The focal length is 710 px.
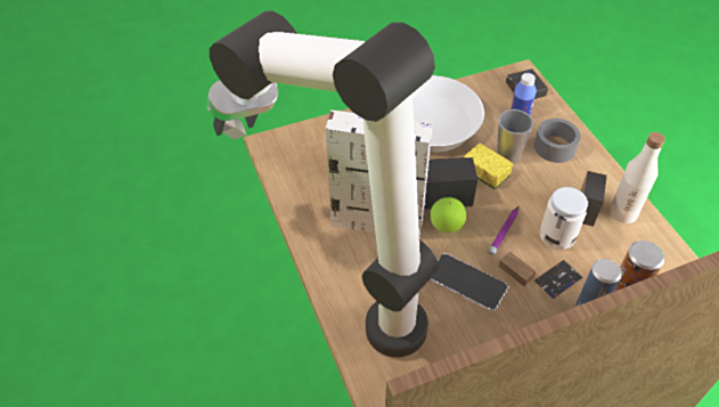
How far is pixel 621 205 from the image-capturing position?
1460 mm

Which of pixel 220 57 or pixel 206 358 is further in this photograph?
pixel 206 358

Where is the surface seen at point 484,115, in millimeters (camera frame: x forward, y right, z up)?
(1702, 304, 213)

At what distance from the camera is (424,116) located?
66.68 inches

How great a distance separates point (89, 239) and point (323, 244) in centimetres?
111.6

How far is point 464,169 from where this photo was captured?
4.825 feet

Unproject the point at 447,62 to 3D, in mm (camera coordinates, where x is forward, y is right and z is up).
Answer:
(2813, 352, 566)

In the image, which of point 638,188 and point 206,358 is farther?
point 206,358

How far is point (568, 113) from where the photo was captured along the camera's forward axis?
1.71 metres

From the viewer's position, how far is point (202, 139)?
8.342 ft

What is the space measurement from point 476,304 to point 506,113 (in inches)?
17.67

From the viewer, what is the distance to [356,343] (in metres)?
1.32

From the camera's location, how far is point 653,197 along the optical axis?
236.2 cm

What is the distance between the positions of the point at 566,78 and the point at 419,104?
1.25 meters

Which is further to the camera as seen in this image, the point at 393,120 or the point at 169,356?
the point at 169,356

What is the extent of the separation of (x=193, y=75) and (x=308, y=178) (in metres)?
1.37

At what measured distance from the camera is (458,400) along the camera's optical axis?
0.96 meters

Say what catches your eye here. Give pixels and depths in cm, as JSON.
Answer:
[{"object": "jar", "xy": [563, 218], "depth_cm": 137.2}, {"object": "can", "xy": [599, 281], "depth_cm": 124.9}, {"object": "cup", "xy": [513, 141], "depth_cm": 153.0}]
